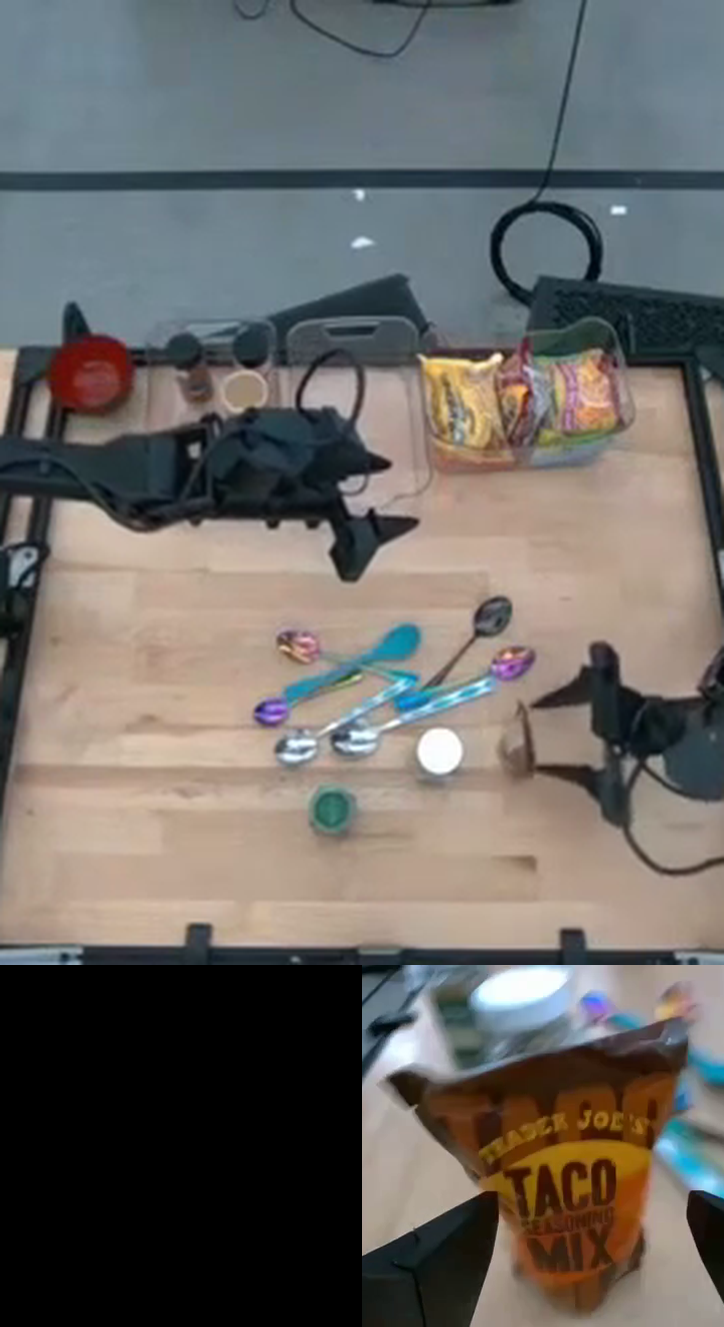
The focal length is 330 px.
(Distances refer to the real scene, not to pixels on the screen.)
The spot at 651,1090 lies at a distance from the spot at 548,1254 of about 7 centimetres.
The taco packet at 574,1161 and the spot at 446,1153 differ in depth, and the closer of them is the taco packet at 574,1161.
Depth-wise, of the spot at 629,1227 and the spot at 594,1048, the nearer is the spot at 594,1048.
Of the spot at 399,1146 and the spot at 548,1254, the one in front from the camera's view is the spot at 548,1254.
